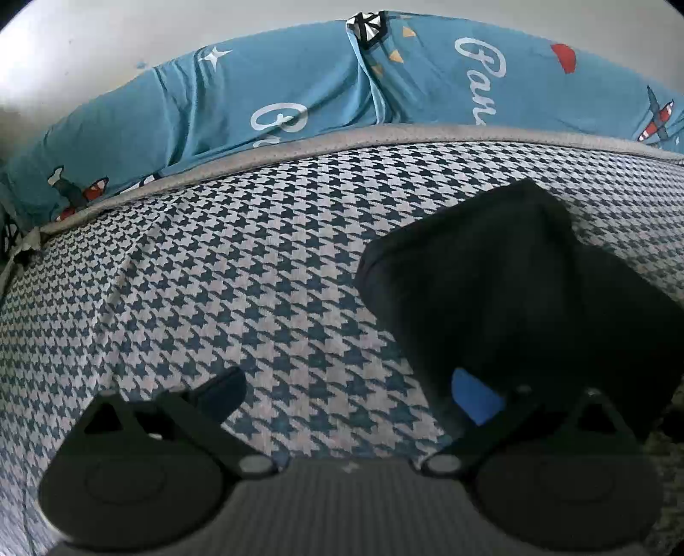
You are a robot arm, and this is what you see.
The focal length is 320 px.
Is the spot at (x=524, y=183) nearer to the camera than the spot at (x=92, y=158), or the other way round? Answer: spot at (x=524, y=183)
Measure the spot at (x=524, y=183) to the spot at (x=534, y=90), straight line. Give it in inches. Just the number. Answer: 10.9
Estimate depth: the spot at (x=534, y=90). Give it in inches. Just the number. Answer: 13.8
If you stretched a string from the spot at (x=331, y=369) straight to the spot at (x=92, y=158), how long would it be? Give it in inches. Just the number. Answer: 19.4
